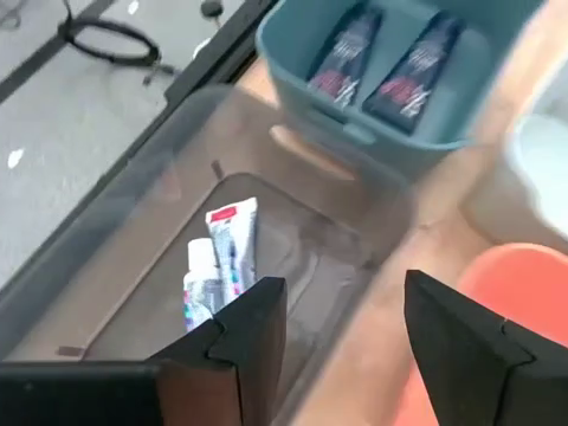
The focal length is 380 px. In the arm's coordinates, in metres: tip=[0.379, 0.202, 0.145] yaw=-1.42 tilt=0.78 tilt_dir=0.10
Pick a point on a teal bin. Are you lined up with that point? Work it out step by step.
Teal bin: pixel (317, 107)
Going straight down, the gripper lands at: (315, 344)
Offset right in the image: about -0.002 m
Offset up in the image: about 0.121 m
Image right, in the arm's axes = (cos(yaw), sin(yaw)) = (cos(-1.42), sin(-1.42)) = (0.150, -0.989)
Image up, in the arm's axes = (-sin(yaw), cos(yaw)) = (0.989, 0.150)
Move = offset right * image right + offset up * image up = -0.002 * (0.150, -0.989) + 0.121 * (0.989, 0.150) = (0.119, 0.020) m
Target = tip + move = (0.379, 0.202) + (0.119, 0.020) = (0.498, 0.222) m
Length of the move = sqrt(0.119^2 + 0.020^2) = 0.121 m
Lined up (within 0.02 m)? 0.121 >= 0.02, so no
